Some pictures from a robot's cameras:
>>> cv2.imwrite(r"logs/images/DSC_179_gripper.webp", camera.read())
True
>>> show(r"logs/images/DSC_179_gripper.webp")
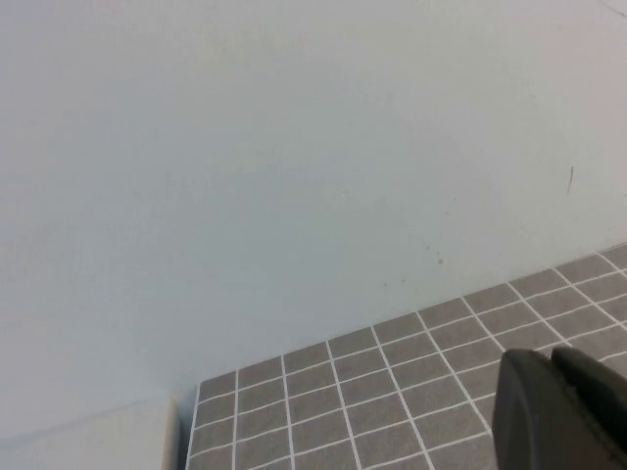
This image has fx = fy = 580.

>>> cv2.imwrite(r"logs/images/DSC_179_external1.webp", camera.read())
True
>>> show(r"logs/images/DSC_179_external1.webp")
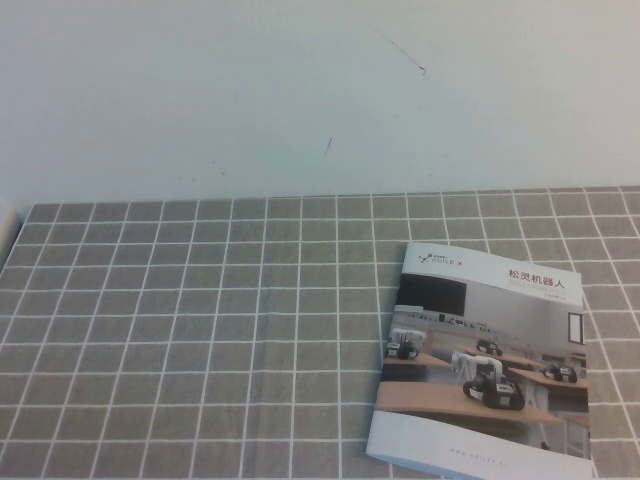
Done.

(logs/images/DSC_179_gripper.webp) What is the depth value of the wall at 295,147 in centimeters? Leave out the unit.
55.3
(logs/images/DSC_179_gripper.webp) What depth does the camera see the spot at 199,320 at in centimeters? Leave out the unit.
61.1
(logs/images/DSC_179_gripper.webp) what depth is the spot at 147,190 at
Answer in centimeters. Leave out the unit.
55.0
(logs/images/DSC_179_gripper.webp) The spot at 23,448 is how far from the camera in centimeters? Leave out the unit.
62.2
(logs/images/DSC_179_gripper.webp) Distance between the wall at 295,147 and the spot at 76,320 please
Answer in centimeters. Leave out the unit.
28.0
